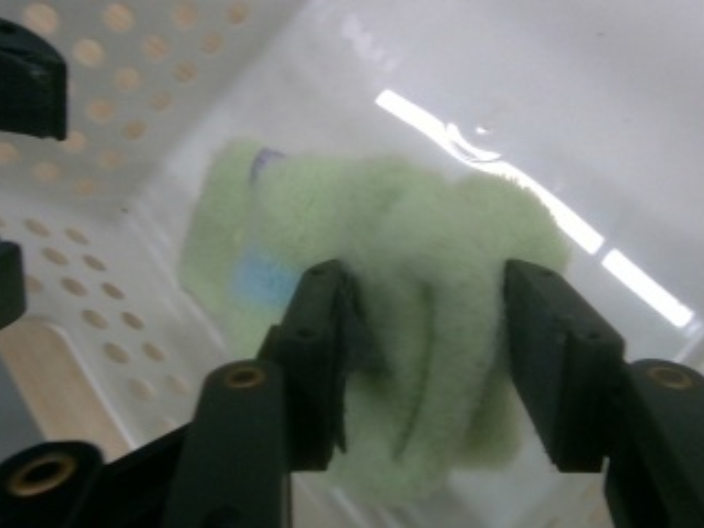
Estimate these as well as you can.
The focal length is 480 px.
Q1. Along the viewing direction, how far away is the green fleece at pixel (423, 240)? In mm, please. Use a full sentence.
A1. Measured from the camera, the green fleece at pixel (423, 240) is 90 millimeters away.

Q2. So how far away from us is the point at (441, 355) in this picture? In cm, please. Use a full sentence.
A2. The point at (441, 355) appears at a camera distance of 8.9 centimeters.

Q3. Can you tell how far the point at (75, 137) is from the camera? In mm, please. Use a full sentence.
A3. The z-distance from the camera to the point at (75, 137) is 179 millimeters.

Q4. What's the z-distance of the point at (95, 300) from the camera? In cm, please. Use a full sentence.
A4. From where the picture was taken, the point at (95, 300) is about 18.7 centimeters away.

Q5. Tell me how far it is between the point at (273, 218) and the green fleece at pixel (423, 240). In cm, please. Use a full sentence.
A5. The distance separating the point at (273, 218) and the green fleece at pixel (423, 240) is roughly 3.6 centimeters.

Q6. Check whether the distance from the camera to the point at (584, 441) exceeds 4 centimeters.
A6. yes

